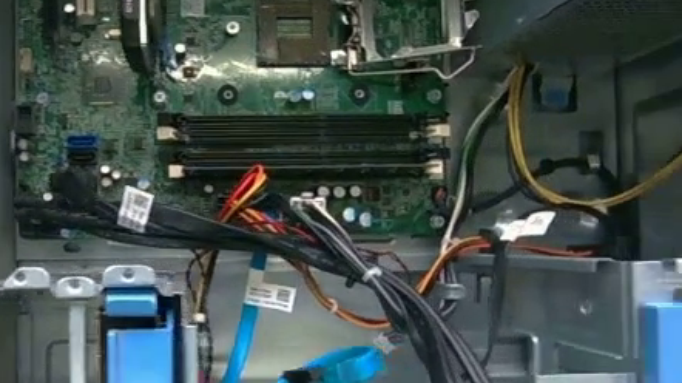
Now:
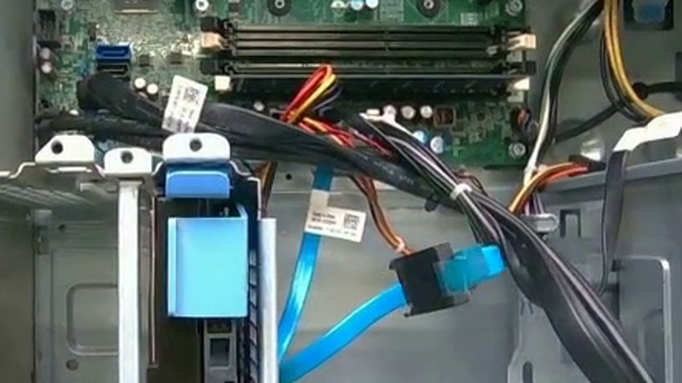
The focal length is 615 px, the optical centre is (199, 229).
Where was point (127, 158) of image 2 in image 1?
[74, 285]
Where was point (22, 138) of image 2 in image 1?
[3, 223]
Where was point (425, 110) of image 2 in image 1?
[354, 190]
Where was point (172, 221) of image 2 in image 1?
[111, 333]
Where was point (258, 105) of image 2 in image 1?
[208, 188]
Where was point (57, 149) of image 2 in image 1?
[21, 277]
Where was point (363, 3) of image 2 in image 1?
[300, 95]
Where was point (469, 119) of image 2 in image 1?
[396, 194]
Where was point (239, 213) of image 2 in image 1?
[166, 323]
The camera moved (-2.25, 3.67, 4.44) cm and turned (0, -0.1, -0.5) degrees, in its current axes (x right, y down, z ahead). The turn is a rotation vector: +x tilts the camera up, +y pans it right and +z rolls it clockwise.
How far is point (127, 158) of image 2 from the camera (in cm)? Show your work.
Match in image 1: (74, 285)
Lens distortion: small
Corrected for the turn = (74, 285) rotated by (0, 0.1, 0.5) degrees = (75, 284)
Parallax in y = 284 - 158 = 126 px
Pixels from centre = 284 - 229 = 55 px
Depth = (focal length · move down - pixels from centre · move ahead) / parallax = (615 · 3.67 - 55 · 4.44) / 126 = (2257.05 - 244.2) / 126 = 2012.85 / 126 = 16.0 cm
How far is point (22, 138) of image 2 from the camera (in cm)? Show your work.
Match in image 1: (3, 223)
Lens distortion: small
Corrected for the turn = (3, 223) rotated by (0, 0.1, 0.5) degrees = (4, 221)
Parallax in y = 221 - 138 = 83 px
Pixels from centre = 221 - 229 = -8 px
Depth = (focal length · move down - pixels from centre · move ahead) / parallax = (615 · 3.67 - (-8) · 4.44) / 83 = (2257.05 - (-35.52)) / 83 = 2292.57 / 83 = 27.6 cm
